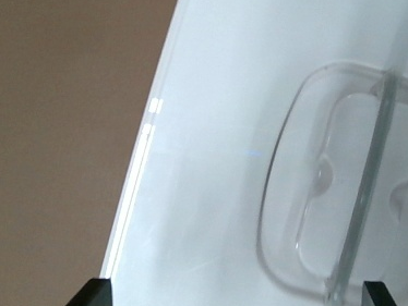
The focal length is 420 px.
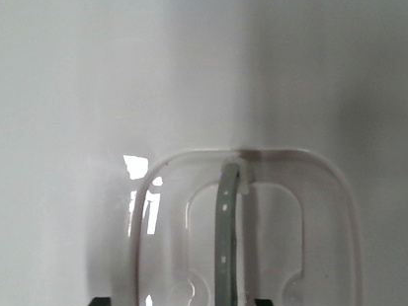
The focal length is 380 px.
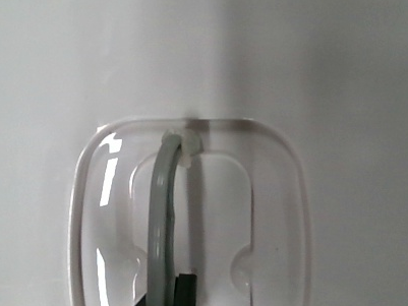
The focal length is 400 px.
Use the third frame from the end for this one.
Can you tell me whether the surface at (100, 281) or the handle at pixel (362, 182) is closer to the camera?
The surface at (100, 281) is in front.
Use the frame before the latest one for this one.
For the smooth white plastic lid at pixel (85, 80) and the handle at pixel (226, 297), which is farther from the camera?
The smooth white plastic lid sits farther back.
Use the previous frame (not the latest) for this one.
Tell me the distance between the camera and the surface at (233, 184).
Somewhere near 152 mm.
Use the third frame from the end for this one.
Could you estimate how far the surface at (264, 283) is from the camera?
Approximately 220 mm.
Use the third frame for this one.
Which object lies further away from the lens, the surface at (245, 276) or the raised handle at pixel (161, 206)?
That would be the surface at (245, 276).
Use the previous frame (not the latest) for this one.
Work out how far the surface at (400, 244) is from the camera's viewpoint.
Estimated at 155 mm.
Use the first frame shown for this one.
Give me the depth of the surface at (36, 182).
About 391 mm from the camera.
